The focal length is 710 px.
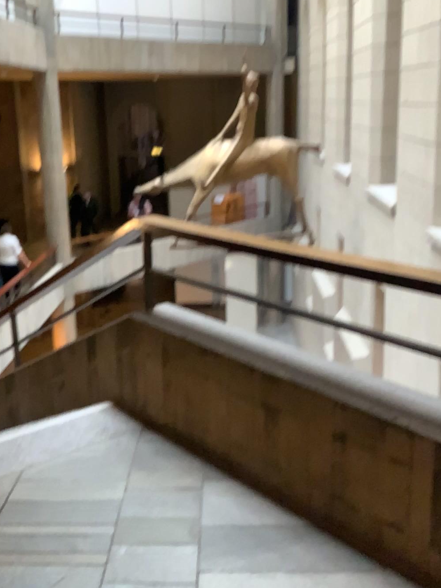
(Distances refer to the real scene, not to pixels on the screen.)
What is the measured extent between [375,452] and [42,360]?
101 inches

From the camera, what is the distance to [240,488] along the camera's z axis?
2692 millimetres

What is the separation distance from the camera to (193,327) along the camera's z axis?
3.04m

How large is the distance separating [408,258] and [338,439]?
2.25ft

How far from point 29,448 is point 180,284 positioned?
3.19ft

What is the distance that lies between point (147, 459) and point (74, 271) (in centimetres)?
139

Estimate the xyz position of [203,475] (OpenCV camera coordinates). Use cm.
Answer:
(-7, 71, 280)

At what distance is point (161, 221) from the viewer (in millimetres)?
3248

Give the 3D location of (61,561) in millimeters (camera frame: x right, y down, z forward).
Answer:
(-508, 854, 2286)

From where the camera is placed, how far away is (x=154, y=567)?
7.38 ft

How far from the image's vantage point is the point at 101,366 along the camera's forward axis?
12.4 ft

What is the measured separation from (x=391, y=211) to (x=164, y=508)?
1.30 meters

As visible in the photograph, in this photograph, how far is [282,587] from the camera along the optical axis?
216 cm

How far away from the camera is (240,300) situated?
2.97 m

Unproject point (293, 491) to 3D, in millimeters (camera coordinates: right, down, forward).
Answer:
(262, 722, 2643)

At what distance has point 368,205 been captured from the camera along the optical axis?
92.9 inches

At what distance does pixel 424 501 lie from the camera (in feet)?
7.30

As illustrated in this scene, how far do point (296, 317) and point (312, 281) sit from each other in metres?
0.19
